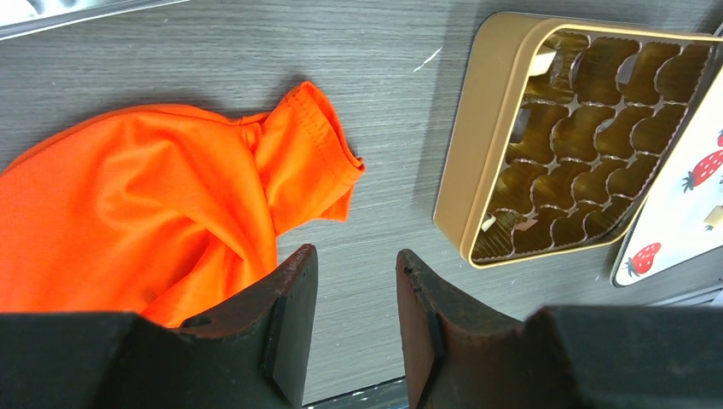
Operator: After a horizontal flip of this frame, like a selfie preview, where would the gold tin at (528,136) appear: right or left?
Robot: Left
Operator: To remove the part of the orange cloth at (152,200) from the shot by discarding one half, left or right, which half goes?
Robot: Left
